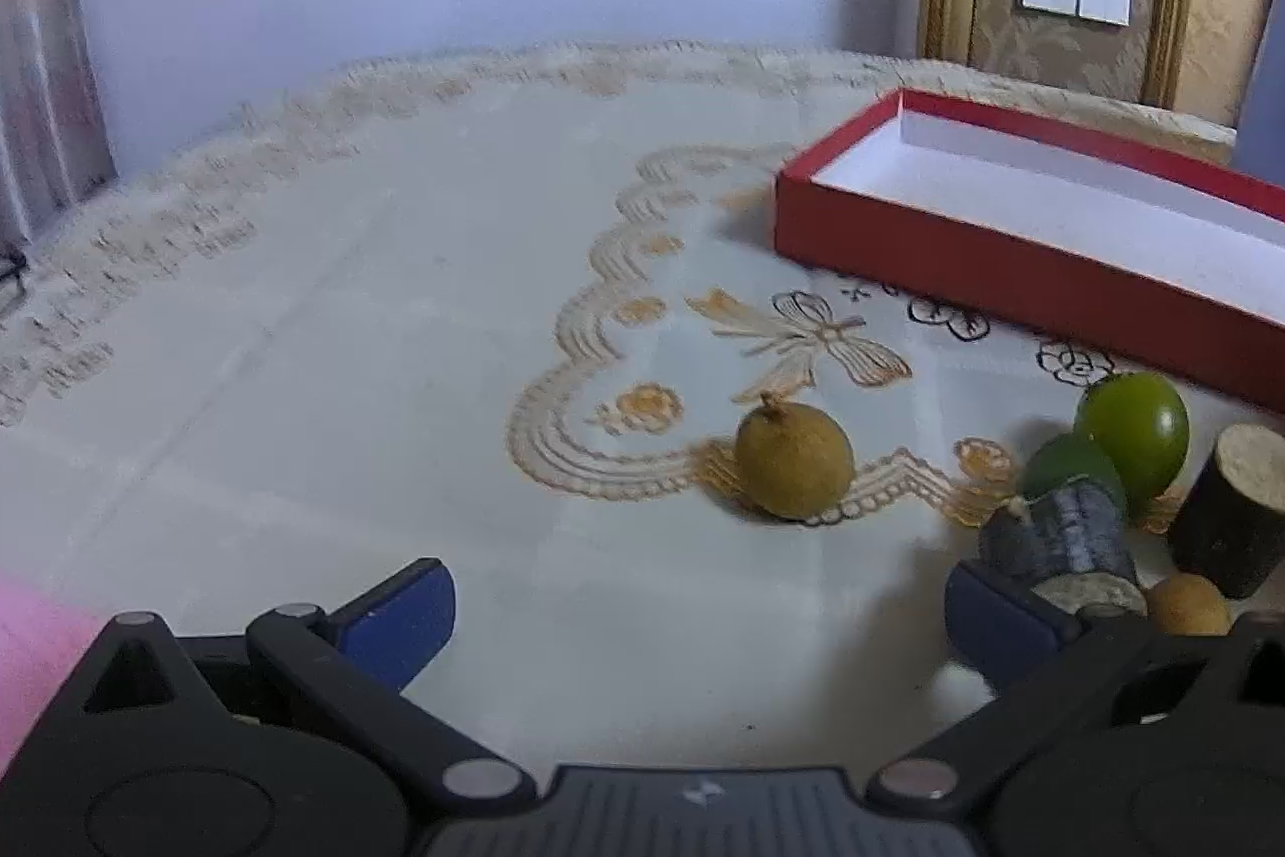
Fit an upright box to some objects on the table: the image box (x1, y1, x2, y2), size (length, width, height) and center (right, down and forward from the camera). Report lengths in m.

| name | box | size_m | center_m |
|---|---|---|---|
| green fruit | [734, 395, 854, 520] | [0.027, 0.019, 0.023] | [0.036, 0.010, 0.175] |

